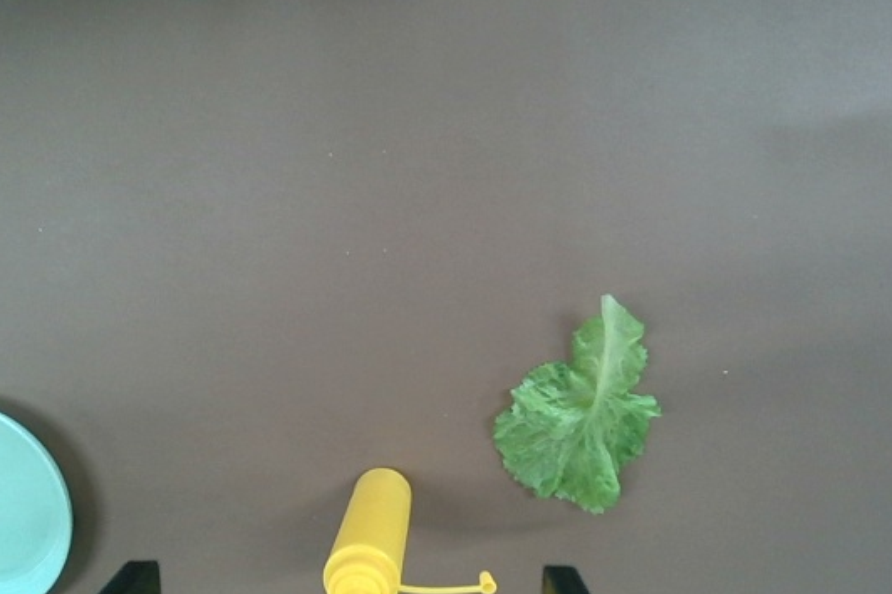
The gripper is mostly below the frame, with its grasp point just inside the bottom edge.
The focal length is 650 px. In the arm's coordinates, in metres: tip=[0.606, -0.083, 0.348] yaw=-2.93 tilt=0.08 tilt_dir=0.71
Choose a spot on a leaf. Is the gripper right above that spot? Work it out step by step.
Leaf: pixel (572, 425)
Where the gripper would land: (413, 350)
Offset right in the image ≈ 0.122 m
Offset up in the image ≈ -0.056 m
Image right, in the arm's axes = (cos(yaw), sin(yaw)) = (cos(-2.93), sin(-2.93)) = (-0.978, -0.210)
Image up, in the arm's axes = (-sin(yaw), cos(yaw)) = (0.210, -0.978)
Move = offset right × image right + offset up × image up = 0.122 × (-0.978, -0.210) + (-0.056) × (0.210, -0.978) = (-0.131, 0.029) m
Target = tip + move = (0.606, -0.083) + (-0.131, 0.029) = (0.475, -0.054) m
Length of the move = √((-0.131)² + 0.029²) = 0.134 m
Lined up (within 0.02 m)? 0.134 ≥ 0.02, so no
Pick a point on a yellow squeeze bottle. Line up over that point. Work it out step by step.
Yellow squeeze bottle: pixel (364, 567)
Where the gripper would land: (413, 350)
Offset right in the image ≈ -0.024 m
Offset up in the image ≈ -0.106 m
Image right, in the arm's axes = (cos(yaw), sin(yaw)) = (cos(-2.93), sin(-2.93)) = (-0.978, -0.210)
Image up, in the arm's axes = (-sin(yaw), cos(yaw)) = (0.210, -0.978)
Move = offset right × image right + offset up × image up = -0.024 × (-0.978, -0.210) + (-0.106) × (0.210, -0.978) = (0.001, 0.109) m
Target = tip + move = (0.606, -0.083) + (0.001, 0.109) = (0.607, 0.026) m
Length of the move = √(0.001² + 0.109²) = 0.109 m
Lined up to begin with (within 0.02 m)? 0.109 ≥ 0.02, so no
